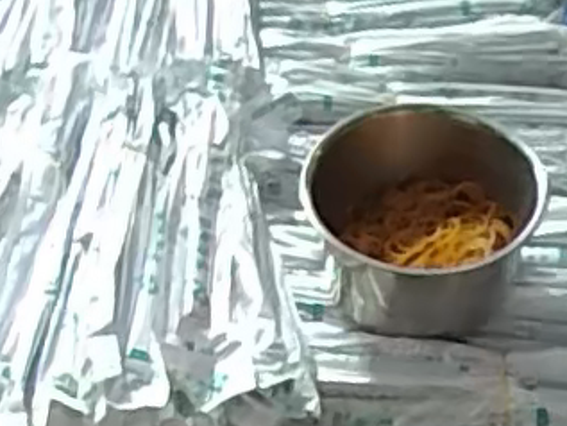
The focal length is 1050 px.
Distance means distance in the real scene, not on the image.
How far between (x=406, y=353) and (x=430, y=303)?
1.57 inches

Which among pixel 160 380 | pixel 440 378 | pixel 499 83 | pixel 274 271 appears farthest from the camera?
pixel 499 83

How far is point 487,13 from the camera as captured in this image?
82.7 cm

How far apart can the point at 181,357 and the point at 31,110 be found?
238 mm

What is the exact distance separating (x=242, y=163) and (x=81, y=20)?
8.24 inches

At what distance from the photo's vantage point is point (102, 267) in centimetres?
58.5

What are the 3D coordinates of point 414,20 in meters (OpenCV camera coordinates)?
(0.102, -0.151, 0.822)

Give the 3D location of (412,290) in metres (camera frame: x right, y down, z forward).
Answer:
(0.075, 0.046, 0.614)

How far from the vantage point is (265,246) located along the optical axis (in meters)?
0.647

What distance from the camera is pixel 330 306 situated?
62.7 cm

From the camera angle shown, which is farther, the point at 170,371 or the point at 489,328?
the point at 489,328

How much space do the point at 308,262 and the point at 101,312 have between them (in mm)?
154

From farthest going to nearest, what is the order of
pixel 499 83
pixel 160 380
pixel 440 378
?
1. pixel 499 83
2. pixel 440 378
3. pixel 160 380

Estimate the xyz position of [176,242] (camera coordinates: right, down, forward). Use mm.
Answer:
(-62, 17, 607)

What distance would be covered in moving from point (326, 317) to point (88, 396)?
0.160 meters

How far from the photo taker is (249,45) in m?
0.754

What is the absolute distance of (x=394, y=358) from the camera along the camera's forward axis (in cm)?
58.8

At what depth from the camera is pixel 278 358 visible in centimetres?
54.1

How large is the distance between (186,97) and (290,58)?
104 mm

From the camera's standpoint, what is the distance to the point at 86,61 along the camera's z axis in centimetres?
71.1

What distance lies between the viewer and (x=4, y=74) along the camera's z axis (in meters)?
0.726

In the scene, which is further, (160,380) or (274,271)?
(274,271)

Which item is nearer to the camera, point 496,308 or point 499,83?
point 496,308
